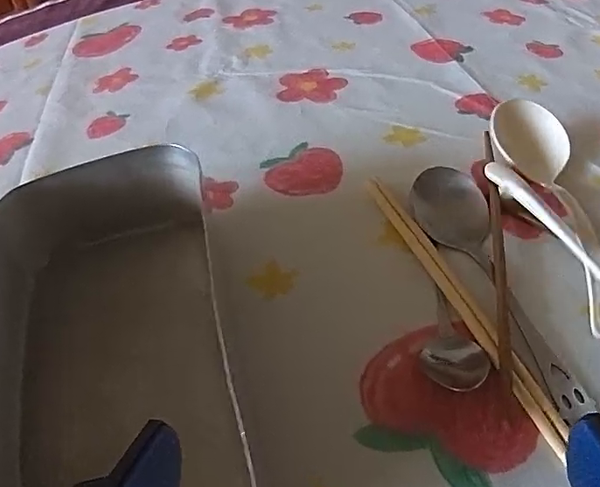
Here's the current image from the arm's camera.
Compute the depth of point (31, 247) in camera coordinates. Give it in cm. 28.2cm.
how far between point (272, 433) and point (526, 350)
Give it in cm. Around 11.9cm, point to point.
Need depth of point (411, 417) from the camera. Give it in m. Maybe 0.211m.
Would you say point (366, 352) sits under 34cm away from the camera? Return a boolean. true
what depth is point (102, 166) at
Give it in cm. Estimated at 27.3cm.
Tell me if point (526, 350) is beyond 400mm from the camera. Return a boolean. false
